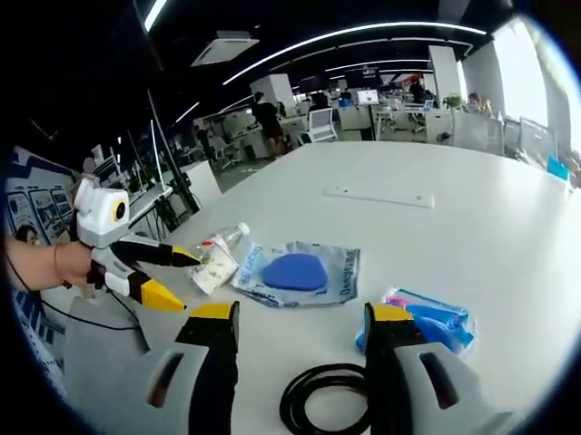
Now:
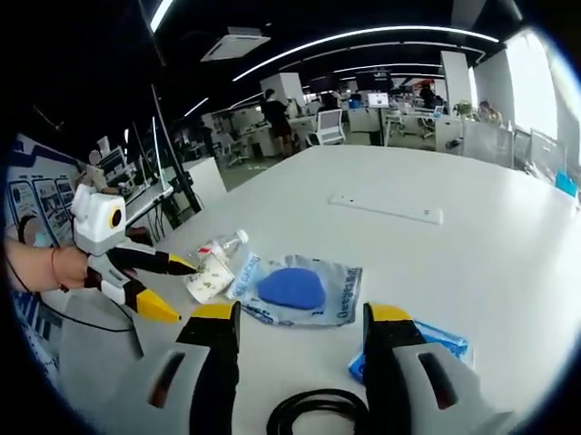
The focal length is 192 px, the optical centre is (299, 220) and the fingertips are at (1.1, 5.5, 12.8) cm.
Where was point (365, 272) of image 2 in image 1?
[363, 252]
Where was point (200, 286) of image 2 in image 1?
[205, 276]
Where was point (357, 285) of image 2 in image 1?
[356, 264]
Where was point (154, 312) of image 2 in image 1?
[159, 301]
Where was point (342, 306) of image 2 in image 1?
[344, 284]
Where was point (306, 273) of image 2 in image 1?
[307, 257]
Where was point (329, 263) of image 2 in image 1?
[329, 247]
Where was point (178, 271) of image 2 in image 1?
[182, 262]
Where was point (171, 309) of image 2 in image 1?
[176, 298]
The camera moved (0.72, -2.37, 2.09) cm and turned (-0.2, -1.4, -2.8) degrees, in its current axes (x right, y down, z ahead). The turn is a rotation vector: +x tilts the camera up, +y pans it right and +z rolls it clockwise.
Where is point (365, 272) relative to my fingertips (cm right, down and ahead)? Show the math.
In image 1: (363, 252)
Lens distortion: too large to triangulate
Depth ≈ 29.5 cm
Right of the camera ≈ 10.9 cm
Down from the camera ≈ 8.6 cm
Offset = (right, down, depth) - fingertips = (10.9, 8.6, 29.5) - (1.1, 5.5, 12.8) = (9.8, 3.1, 16.7) cm
Would closing now pinch that exact spot? no
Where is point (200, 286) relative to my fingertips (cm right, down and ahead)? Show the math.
In image 1: (205, 276)
Lens distortion: too large to triangulate
Depth ≈ 28.0 cm
Right of the camera ≈ -16.8 cm
Down from the camera ≈ 11.3 cm
Offset = (right, down, depth) - fingertips = (-16.8, 11.3, 28.0) - (1.1, 5.5, 12.8) = (-17.9, 5.8, 15.2) cm
Would closing now pinch that exact spot? no
